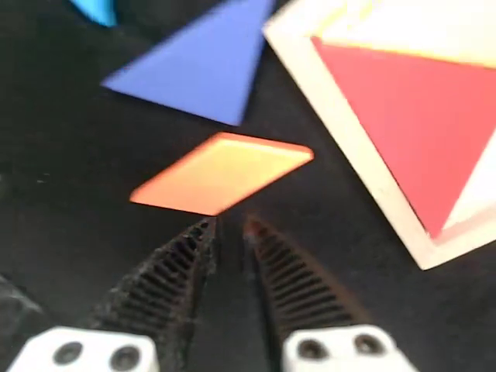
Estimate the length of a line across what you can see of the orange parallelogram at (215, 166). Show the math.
Real size: about 2.9 cm
Endpoints: (202, 143), (236, 202)
Size in pixels = sqrt((236 - 202)^2 + (202 - 143)^2) = 68 px
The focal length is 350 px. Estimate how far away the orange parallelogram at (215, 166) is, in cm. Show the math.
Distance = focal length * real size / size in pixels = 350 * 2.9 / 68 = 14.9 cm
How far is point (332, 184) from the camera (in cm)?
14.6
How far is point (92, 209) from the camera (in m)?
0.155
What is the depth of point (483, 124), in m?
0.126
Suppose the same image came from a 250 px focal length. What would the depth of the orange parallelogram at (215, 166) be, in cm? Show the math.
Distance = focal length * real size / size in pixels = 250 * 2.9 / 68 = 10.7 cm
